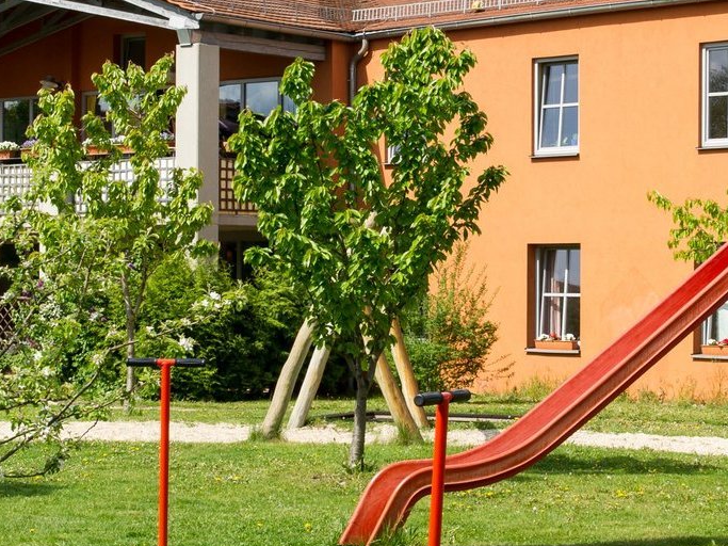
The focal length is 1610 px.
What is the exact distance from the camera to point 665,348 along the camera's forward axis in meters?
12.5

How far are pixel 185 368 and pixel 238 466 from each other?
7434mm

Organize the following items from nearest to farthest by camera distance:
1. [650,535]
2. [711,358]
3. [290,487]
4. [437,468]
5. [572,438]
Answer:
[437,468] < [650,535] < [290,487] < [572,438] < [711,358]

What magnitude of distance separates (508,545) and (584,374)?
1.62 meters

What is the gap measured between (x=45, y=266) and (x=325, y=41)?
1901cm

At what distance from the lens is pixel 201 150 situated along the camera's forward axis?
25.0m

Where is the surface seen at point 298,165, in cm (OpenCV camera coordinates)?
(-61, -101, 1511)

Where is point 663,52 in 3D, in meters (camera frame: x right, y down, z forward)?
(4.40, -3.24, 23.53)

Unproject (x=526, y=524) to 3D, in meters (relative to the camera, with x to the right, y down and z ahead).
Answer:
(1.29, 2.00, 12.89)

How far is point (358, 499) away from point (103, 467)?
3.56 meters

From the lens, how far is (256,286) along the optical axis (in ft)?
78.9

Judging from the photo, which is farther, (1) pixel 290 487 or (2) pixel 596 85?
(2) pixel 596 85

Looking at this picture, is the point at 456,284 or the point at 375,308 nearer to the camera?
the point at 375,308

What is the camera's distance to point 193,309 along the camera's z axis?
9316mm

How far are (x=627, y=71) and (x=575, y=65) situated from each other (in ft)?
3.76

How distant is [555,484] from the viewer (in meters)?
15.1

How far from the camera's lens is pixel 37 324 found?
27.1ft

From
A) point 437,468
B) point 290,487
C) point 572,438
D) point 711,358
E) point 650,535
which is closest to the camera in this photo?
point 437,468

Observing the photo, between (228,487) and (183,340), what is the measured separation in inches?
254

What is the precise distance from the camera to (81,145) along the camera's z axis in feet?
72.2

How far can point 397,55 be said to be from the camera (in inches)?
608

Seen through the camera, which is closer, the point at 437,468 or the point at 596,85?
the point at 437,468

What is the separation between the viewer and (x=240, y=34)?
83.0 ft
